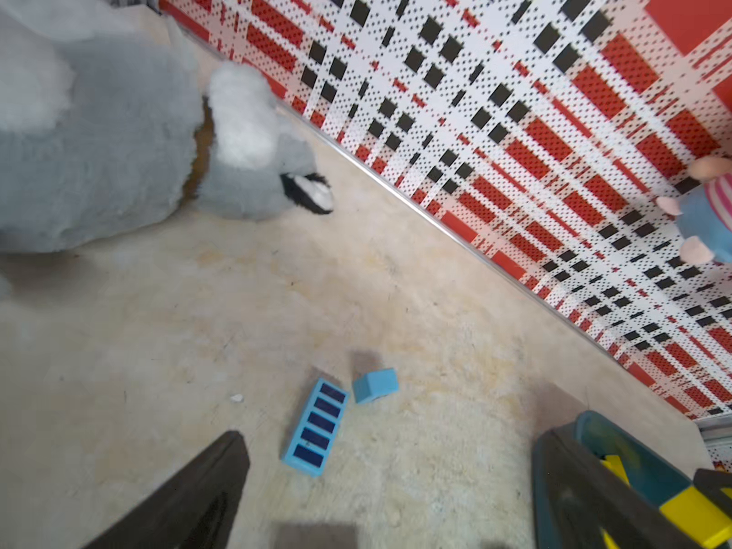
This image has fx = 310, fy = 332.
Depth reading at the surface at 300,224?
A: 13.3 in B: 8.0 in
A
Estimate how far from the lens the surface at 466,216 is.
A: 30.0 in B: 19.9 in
B
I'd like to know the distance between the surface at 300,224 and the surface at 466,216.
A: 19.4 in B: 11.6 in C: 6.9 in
B
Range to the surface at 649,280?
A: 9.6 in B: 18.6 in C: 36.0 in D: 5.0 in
B
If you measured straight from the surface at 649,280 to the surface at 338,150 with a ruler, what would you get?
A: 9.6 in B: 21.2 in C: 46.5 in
B
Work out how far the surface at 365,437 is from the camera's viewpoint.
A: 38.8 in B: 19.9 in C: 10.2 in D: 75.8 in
C
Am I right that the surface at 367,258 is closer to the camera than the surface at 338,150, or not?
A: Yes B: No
A
